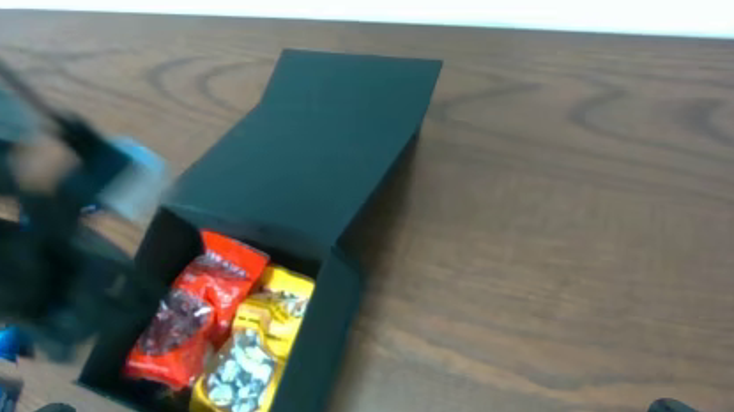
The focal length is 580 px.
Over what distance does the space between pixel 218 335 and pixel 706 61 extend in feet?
1.62

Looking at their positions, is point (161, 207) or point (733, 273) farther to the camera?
point (161, 207)

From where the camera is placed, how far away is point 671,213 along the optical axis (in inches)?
18.57

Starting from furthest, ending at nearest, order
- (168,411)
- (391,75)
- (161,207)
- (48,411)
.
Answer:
(391,75) > (161,207) > (168,411) > (48,411)

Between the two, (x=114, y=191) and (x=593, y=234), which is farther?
(x=593, y=234)

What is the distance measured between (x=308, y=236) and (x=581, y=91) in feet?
0.95

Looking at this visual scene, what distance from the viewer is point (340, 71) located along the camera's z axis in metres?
0.65

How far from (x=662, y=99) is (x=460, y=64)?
19.3cm

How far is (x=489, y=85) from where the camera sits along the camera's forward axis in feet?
1.91

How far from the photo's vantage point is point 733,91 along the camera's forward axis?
499 millimetres

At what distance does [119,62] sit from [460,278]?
1.893 feet

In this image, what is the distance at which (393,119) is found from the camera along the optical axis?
0.59 m

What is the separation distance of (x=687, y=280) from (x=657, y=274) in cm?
2.1

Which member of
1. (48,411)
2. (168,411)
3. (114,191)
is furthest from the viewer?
(168,411)

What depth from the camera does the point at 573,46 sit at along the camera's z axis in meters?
0.57

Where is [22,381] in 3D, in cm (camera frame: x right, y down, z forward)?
(-38.5, 19.5, 61.8)

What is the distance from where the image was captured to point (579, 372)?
442 mm

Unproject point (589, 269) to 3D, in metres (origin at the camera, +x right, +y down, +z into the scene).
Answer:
(0.183, 0.053, 0.473)

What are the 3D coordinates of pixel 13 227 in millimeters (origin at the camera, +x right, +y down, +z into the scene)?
(-190, 11, 302)

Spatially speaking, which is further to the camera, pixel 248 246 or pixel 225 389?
pixel 248 246

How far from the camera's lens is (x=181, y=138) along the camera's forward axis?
69.3cm

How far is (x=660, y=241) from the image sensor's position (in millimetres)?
465

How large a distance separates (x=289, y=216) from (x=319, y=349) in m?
0.12
